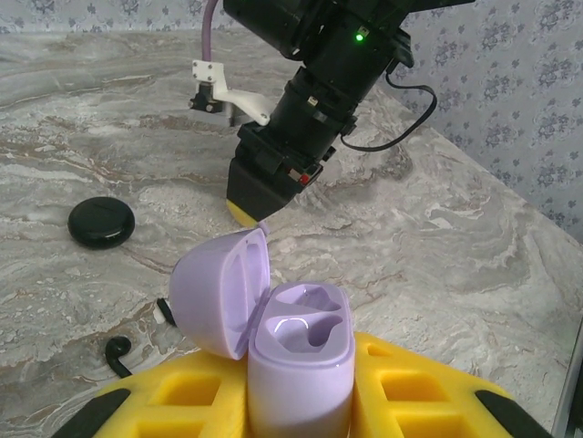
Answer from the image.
I'm trying to tell which is farther from the camera, the round black puck seen at (99, 222) or point (203, 398).
the round black puck seen at (99, 222)
The charging case seen at (301, 366) is how far from the camera, in inches?
2.4 inches
Say the depth of point (73, 64). Measure in inches.
17.1 inches
